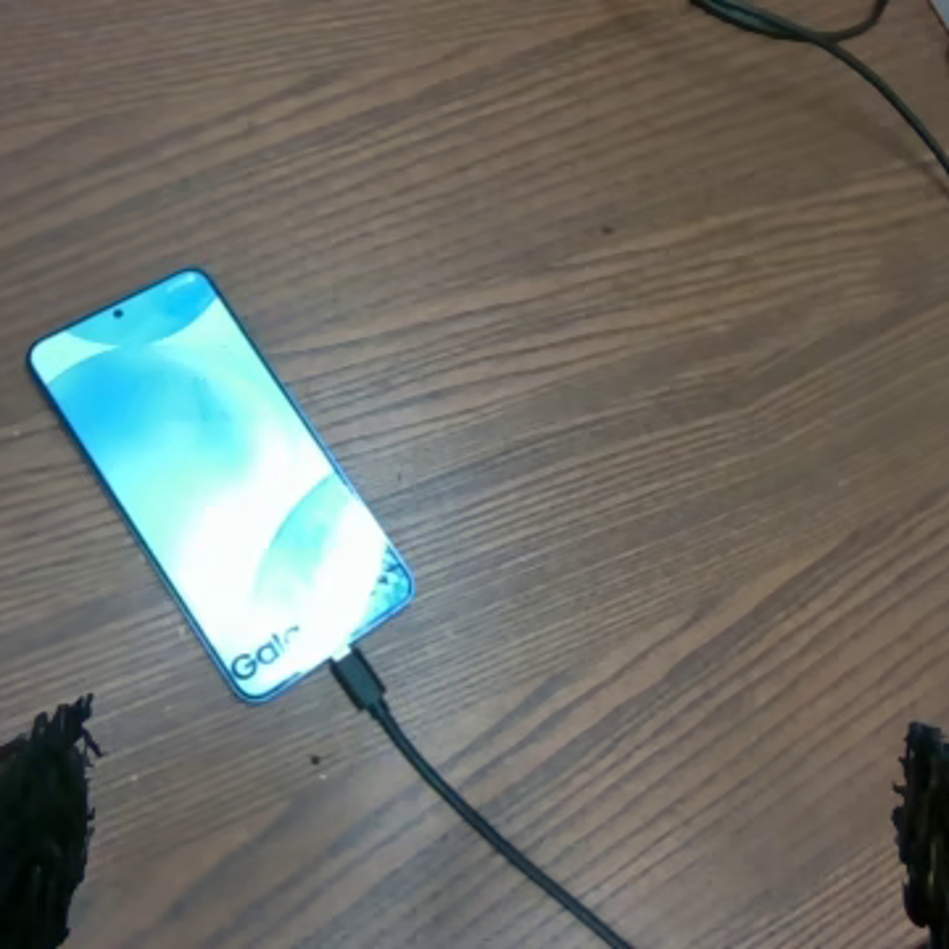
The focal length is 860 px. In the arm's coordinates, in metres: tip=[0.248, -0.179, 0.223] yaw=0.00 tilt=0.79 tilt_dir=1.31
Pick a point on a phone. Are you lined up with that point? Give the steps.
Phone: pixel (275, 557)
Going straight down, the gripper lands at: (336, 751)
Error right in the picture ≈ -0.027 m
Error up in the picture ≈ 0.069 m
Picture right, in the arm's axes = (cos(yaw), sin(yaw)) = (cos(0.00), sin(0.00)) = (1.000, 0.000)
Picture up, in the arm's axes = (-sin(yaw), cos(yaw)) = (0.000, 1.000)
Move = error right · picture right + error up · picture up = -0.027 · (1.000, 0.000) + 0.069 · (0.000, 1.000) = (-0.027, 0.069) m
New position = tip + move = (0.248, -0.179) + (-0.027, 0.069) = (0.221, -0.110) m
Distance to move = √((-0.027)² + 0.069²) = 0.074 m
Lined up (within 0.02 m)? 0.074 ≥ 0.02, so no
